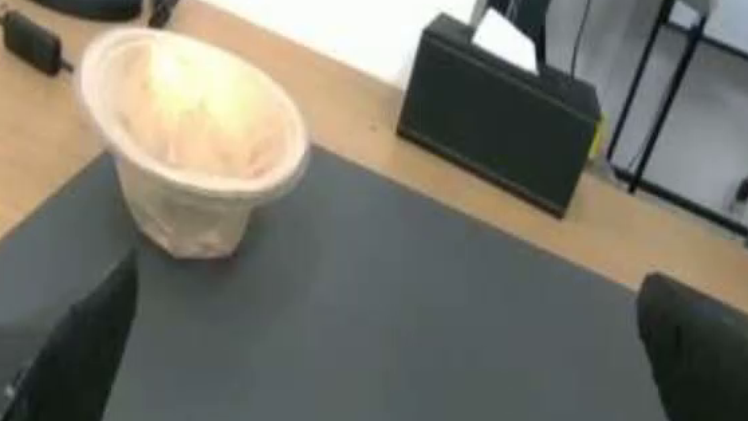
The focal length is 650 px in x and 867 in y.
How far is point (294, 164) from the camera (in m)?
0.40
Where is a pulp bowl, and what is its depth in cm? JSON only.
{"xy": [195, 137], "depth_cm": 48.6}
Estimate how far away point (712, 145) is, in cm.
267.5
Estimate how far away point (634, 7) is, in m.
2.56
